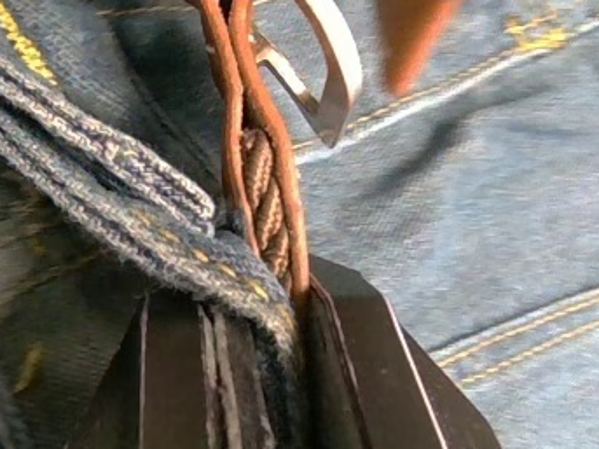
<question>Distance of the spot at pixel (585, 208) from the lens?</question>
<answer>Estimated at 17.2 cm.</answer>
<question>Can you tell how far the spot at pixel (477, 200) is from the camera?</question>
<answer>15.2 cm or so.</answer>
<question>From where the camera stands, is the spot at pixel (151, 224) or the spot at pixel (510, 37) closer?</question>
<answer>The spot at pixel (151, 224), by the look of it.</answer>
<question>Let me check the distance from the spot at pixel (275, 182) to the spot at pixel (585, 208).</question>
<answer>Just about 11.3 cm.</answer>
